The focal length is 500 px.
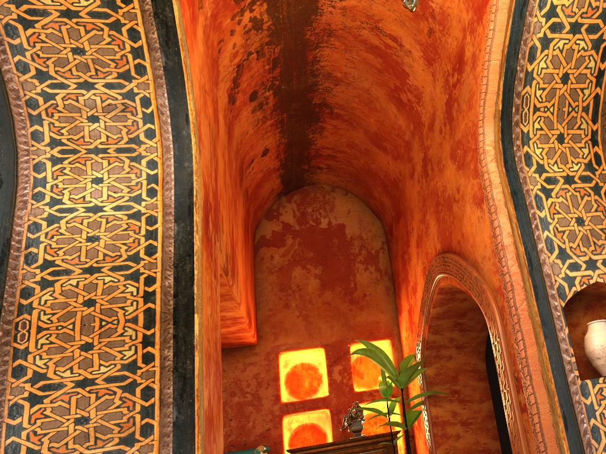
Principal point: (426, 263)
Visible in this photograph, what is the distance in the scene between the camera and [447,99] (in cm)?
472

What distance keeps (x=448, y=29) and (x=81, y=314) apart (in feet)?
11.5

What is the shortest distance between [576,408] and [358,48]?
4242 mm

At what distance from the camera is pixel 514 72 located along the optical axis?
12.1 ft

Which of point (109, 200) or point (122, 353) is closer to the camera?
point (122, 353)

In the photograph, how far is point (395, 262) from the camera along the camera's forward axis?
25.1 ft

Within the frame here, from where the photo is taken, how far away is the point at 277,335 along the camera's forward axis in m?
7.28

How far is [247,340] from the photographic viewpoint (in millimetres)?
6755

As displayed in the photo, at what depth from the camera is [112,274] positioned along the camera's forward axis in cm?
293

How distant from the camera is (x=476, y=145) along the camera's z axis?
13.5ft

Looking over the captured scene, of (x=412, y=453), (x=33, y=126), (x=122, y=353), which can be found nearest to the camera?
(x=122, y=353)

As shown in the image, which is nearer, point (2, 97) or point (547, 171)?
point (2, 97)

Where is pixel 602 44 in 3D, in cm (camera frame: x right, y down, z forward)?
(131, -164, 378)

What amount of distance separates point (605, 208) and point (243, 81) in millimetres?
3663

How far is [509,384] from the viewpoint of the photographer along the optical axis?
3.72 metres

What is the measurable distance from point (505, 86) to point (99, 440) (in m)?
3.36

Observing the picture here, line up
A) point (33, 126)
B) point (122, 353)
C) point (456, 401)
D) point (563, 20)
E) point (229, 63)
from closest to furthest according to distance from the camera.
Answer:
point (122, 353) < point (33, 126) < point (563, 20) < point (229, 63) < point (456, 401)

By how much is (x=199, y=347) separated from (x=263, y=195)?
4.73 m

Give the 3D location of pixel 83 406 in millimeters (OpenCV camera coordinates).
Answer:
(-1799, 763, 2679)

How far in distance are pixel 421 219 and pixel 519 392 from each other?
284 centimetres

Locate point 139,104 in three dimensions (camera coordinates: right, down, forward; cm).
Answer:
(-179, -99, 314)

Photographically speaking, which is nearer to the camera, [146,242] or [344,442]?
[146,242]

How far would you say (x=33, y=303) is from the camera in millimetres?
2792
